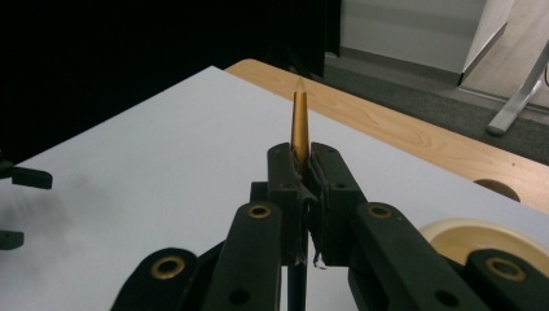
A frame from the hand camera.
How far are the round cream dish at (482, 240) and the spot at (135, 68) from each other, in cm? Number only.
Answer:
110.9
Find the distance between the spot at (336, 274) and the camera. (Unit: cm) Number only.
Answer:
26.5
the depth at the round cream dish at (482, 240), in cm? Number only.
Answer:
19.0
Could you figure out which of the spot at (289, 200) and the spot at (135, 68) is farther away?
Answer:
spot at (135, 68)
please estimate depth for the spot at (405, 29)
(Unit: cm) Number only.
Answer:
153.1
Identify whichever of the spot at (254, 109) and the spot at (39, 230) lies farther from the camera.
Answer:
spot at (254, 109)
